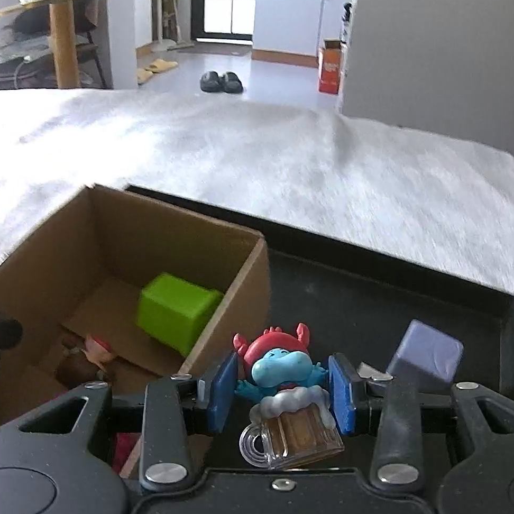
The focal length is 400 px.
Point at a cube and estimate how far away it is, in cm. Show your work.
Position in the image: (173, 309)
Edge pixels: (155, 338), (189, 282)
Size in pixels = sqrt((189 - 155)^2 + (338 - 282)^2) = 66 px
Physical size ≈ 4.2 cm
Depth = focal length * physical size / size in pixels = 400 * 4.2 / 66 = 25.5 cm
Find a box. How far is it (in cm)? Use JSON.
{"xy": [332, 51], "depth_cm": 182.3}
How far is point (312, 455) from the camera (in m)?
0.103
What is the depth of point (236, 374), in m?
0.121
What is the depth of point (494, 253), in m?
0.386
